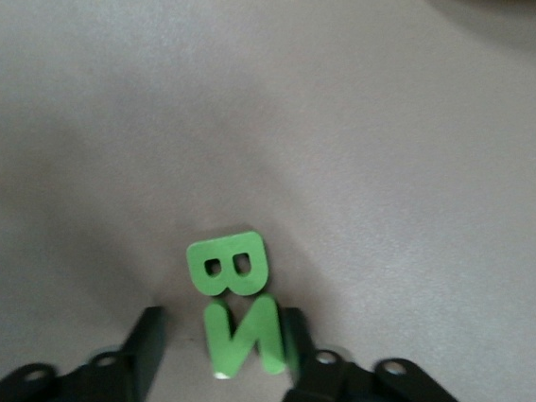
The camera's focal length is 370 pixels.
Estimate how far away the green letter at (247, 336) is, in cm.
14.7
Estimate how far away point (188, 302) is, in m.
0.154
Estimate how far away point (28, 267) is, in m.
0.157
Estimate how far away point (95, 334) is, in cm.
15.6
